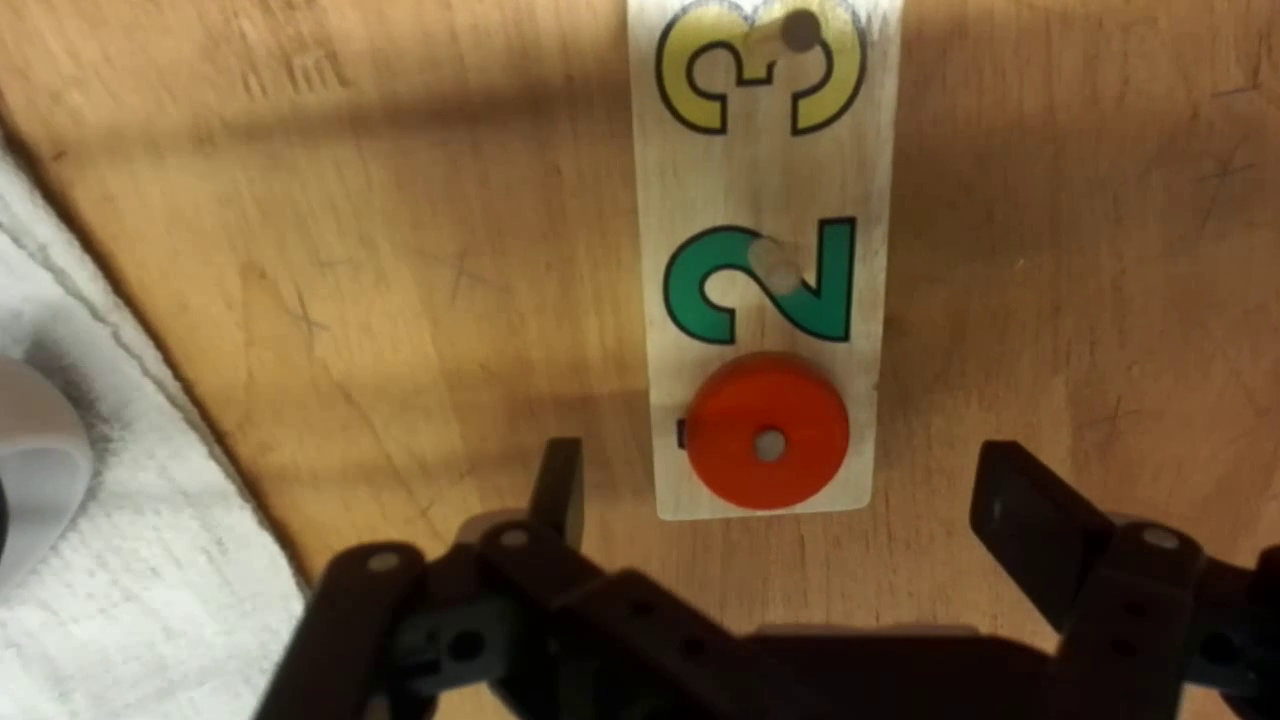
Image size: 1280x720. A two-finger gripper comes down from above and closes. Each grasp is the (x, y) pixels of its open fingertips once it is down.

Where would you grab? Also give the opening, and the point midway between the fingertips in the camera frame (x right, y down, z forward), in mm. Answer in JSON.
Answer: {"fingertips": [[651, 468], [924, 351]], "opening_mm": 71, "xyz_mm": [34, 12, 179]}

